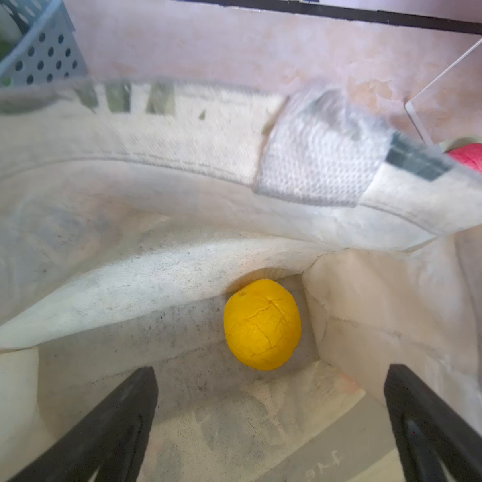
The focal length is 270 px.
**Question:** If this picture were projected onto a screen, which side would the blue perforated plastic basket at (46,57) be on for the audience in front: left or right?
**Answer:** left

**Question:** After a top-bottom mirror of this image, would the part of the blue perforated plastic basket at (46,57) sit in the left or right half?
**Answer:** left

